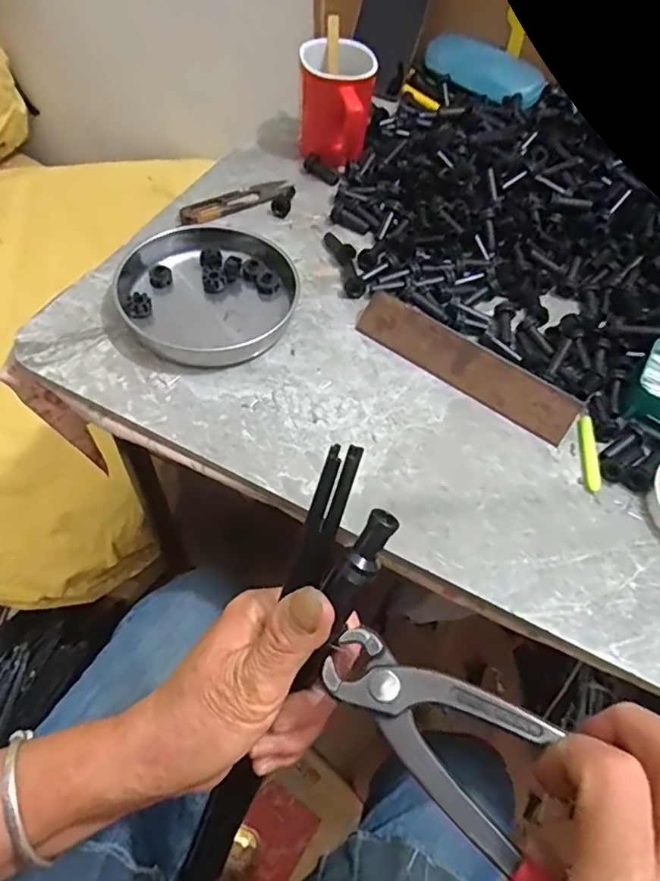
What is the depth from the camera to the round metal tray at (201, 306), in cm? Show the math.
Edges: (113, 294), (298, 294)
Physical span across the line of sight ≈ 15.2 cm
Span in pixels = 298 − 113 = 185 px
Focal length ≈ 570 px
Distance from the camera = focal length × physical span ÷ span in pixels = 570 × 15.2 ÷ 185 = 46.8 cm
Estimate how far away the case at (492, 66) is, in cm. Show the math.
Edges: (426, 46), (540, 96)
Physical span across the line of sight ≈ 14.2 cm
Span in pixels = √((540 − 426)² + (96 − 46)²) = 124 px
Distance from the camera = focal length × physical span ÷ span in pixels = 570 × 14.2 ÷ 124 = 65.3 cm
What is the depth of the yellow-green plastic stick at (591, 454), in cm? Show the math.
Edges: (584, 414), (594, 493)
Physical span across the line of sight ≈ 5.9 cm
Span in pixels = √((594 − 584)² + (493 − 414)²) = 80 px
Distance from the camera = focal length × physical span ÷ span in pixels = 570 × 5.9 ÷ 80 = 42.0 cm
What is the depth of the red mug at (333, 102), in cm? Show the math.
Edges: (340, 38), (340, 166)
Physical span across the line of sight ≈ 12.5 cm
Span in pixels = 166 − 38 = 128 px
Distance from the camera = focal length × physical span ÷ span in pixels = 570 × 12.5 ÷ 128 = 55.7 cm
